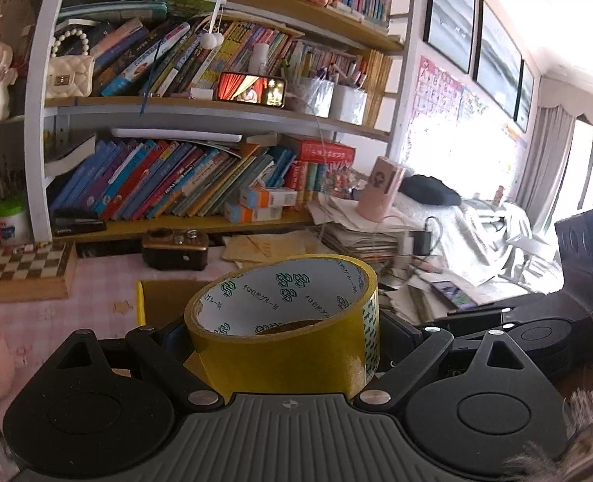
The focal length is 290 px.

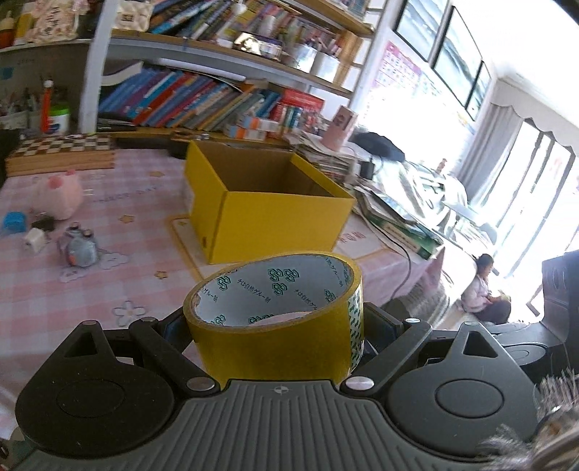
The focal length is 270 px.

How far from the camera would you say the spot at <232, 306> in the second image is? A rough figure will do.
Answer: 6 inches from the camera.
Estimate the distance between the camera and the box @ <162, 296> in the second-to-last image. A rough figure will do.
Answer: The box @ <162, 296> in the second-to-last image sits about 13 inches away.
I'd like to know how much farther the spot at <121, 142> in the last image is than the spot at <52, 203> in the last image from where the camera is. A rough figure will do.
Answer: It's 14 inches farther away.
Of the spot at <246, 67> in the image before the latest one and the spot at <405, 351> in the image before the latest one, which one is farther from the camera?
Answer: The spot at <246, 67> in the image before the latest one is farther.
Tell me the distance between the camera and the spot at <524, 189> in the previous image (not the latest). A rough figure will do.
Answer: Its depth is about 104 inches.
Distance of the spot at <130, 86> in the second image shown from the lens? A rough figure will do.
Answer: 24 inches or so.
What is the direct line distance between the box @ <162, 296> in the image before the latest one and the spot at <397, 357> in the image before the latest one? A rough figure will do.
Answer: That's roughly 12 inches.
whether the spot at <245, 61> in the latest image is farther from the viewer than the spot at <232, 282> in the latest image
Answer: yes
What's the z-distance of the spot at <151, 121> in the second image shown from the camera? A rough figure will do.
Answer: Approximately 28 inches.
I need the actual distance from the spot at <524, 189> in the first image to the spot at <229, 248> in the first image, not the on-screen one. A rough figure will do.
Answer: Best guess: 139 inches.
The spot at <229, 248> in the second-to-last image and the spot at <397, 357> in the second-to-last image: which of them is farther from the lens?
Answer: The spot at <229, 248> in the second-to-last image is more distant.
